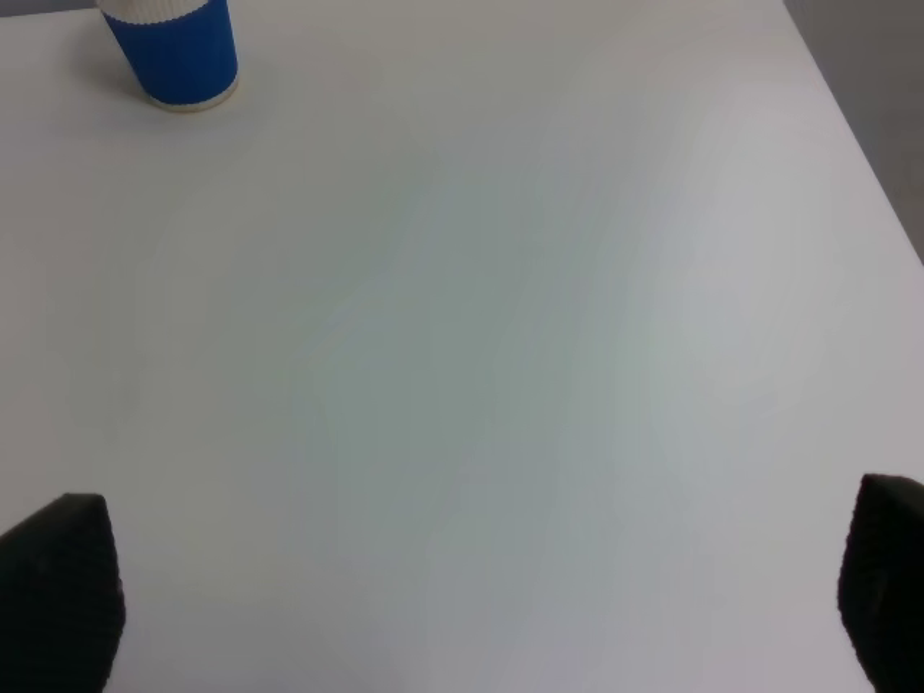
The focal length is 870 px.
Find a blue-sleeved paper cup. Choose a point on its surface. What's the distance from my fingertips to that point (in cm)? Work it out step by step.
Where the fingertips would meet: at (492, 575), depth ≈ 12.0 cm
Blue-sleeved paper cup: at (178, 42), depth ≈ 46.7 cm
Ahead = object depth - fingertip depth = 46.7 - 12.0 = 34.7 cm
Right of the fingertips ≈ -15.4 cm
Down from the fingertips ≈ -19.5 cm
Distance = √(ahead² + right² + down²) = √(34.7² + (-15.4)² + (-19.5)²) = 42.7 cm
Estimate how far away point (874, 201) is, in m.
0.44
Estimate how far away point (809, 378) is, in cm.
37.7
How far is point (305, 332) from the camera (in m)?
0.41
